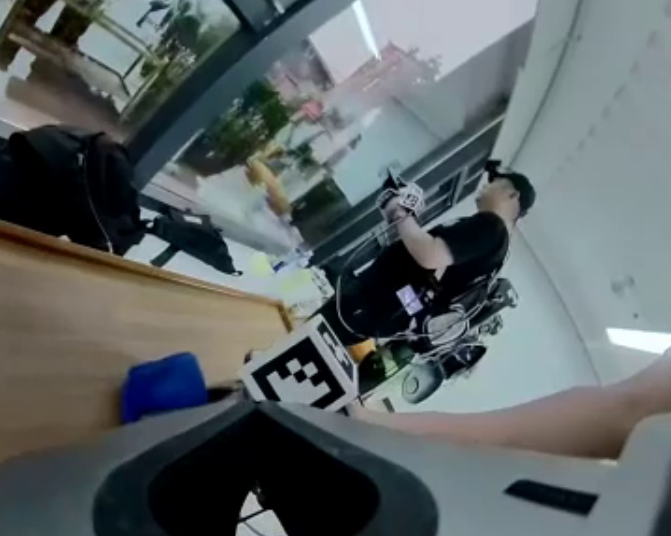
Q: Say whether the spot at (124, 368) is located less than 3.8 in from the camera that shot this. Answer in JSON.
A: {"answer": false}
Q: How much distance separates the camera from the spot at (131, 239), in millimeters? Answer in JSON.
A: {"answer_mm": 620}
